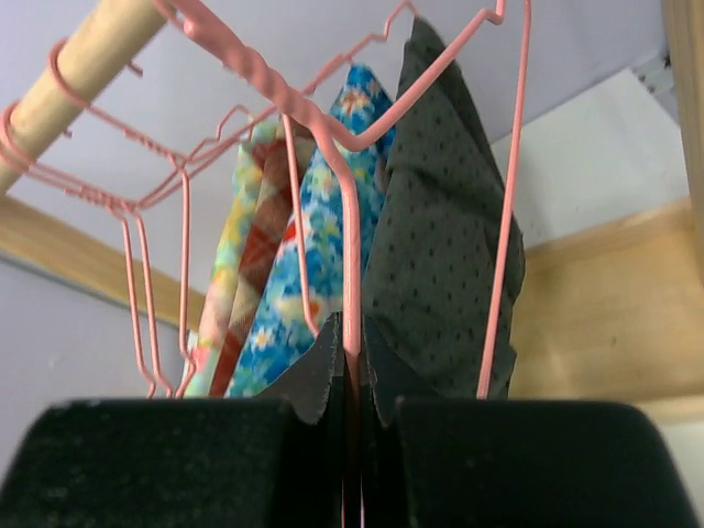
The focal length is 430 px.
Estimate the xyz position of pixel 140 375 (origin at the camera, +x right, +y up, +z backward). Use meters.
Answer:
(-0.517, -0.256, -1.022)

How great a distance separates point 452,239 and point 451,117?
0.108 metres

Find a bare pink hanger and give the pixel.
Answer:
(350, 243)

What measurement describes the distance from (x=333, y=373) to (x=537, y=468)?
63 millimetres

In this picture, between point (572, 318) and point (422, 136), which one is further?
point (572, 318)

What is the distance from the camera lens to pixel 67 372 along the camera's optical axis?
2.926ft

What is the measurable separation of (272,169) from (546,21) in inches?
18.57

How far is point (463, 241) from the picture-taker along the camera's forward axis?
370mm

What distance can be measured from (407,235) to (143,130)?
21.81 inches

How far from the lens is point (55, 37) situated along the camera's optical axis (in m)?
0.561

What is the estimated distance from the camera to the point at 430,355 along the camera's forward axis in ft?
1.132

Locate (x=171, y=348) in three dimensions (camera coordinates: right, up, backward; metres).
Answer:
(-0.484, -0.207, -1.120)

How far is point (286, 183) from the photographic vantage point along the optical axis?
45.2 centimetres

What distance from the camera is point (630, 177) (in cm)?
60.4

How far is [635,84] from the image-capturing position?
0.665 m

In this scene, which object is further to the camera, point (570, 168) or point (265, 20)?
point (570, 168)

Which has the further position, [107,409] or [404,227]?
[404,227]

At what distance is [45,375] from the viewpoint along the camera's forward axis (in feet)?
2.809
